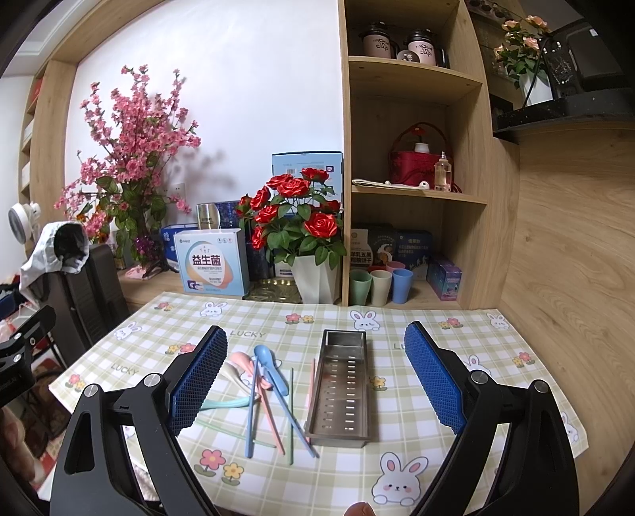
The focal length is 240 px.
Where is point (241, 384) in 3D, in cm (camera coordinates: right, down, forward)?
(-14.1, 23.9, 43.0)

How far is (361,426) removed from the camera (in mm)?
338

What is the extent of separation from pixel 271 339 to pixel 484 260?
0.658 m

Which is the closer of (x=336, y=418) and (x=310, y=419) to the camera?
(x=310, y=419)

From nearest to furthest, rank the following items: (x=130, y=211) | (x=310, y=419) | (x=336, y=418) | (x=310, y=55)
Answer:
(x=310, y=419) < (x=336, y=418) < (x=310, y=55) < (x=130, y=211)

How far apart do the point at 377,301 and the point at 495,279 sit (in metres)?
0.410

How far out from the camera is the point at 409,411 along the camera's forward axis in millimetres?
355

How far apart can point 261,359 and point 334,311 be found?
0.277 meters

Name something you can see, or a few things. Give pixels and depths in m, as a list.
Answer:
- empty perforated steel tray (343, 387): 0.429 m
- checked tablecloth (437, 318): 0.645 m

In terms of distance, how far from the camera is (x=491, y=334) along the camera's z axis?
53.3cm

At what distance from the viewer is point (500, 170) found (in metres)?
0.521

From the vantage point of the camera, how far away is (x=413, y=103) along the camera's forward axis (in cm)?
76.5

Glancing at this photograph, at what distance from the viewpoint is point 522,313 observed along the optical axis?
517mm

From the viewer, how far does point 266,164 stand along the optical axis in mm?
976

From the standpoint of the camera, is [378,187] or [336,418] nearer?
[336,418]

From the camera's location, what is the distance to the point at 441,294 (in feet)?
2.559

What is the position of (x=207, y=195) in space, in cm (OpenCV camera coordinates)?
(-49.8, -32.2, 104.9)

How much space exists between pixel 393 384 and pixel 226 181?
1016 millimetres
